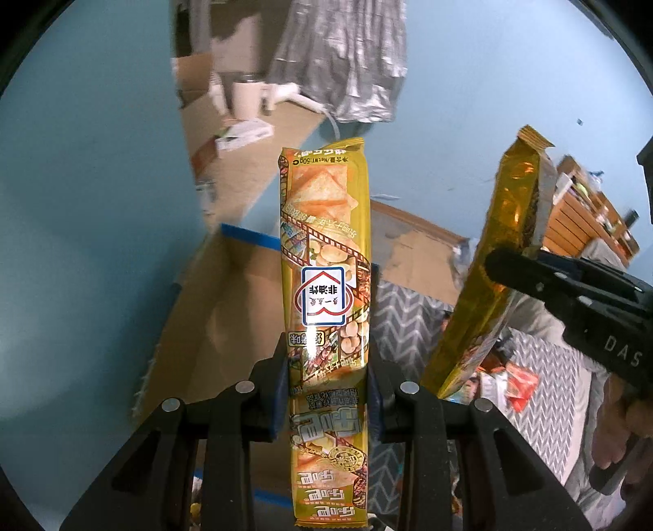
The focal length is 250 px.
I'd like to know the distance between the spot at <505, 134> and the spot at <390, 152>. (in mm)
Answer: 629 mm
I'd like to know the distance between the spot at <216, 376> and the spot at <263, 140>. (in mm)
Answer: 542 mm
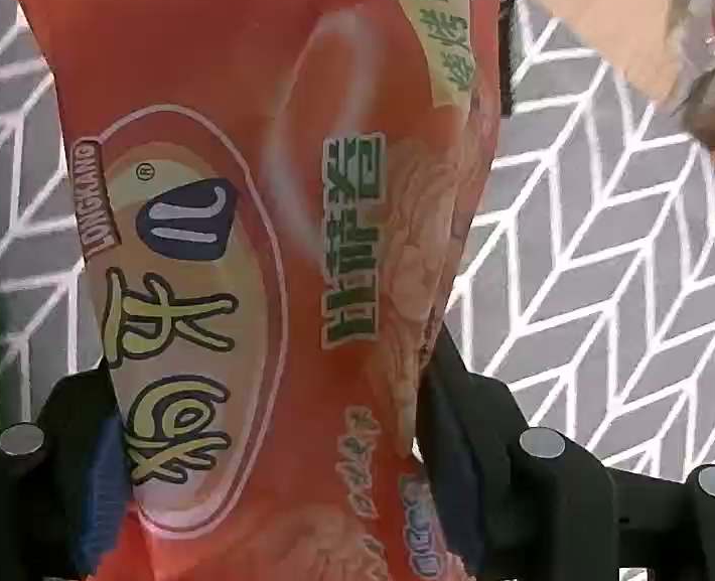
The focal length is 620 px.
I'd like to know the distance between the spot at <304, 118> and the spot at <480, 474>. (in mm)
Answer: 57 mm
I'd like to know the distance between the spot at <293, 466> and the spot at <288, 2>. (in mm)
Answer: 73 mm
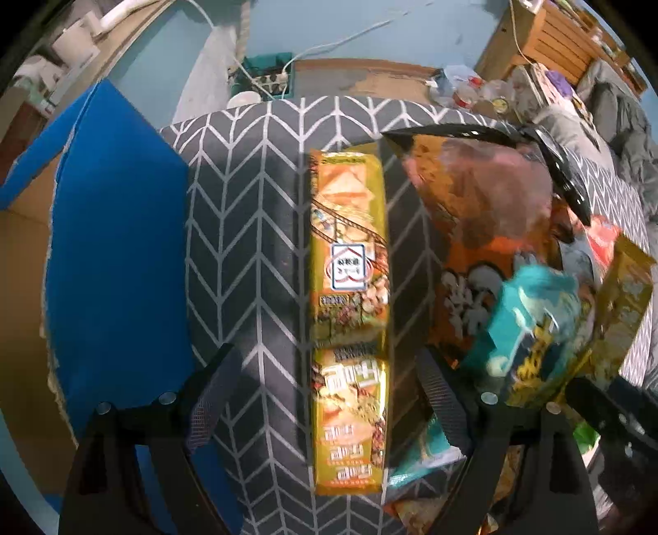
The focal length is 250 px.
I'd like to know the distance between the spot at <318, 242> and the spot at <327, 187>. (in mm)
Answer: 31 mm
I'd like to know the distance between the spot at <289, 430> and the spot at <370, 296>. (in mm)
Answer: 103 mm
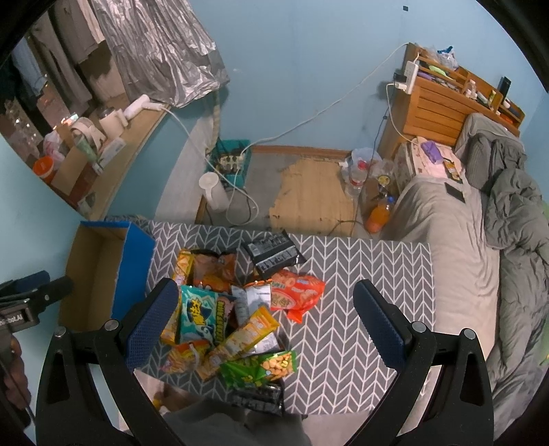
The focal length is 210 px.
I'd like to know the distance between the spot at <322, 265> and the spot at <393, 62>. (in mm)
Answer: 1142 mm
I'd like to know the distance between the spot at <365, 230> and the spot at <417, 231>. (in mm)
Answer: 417 mm
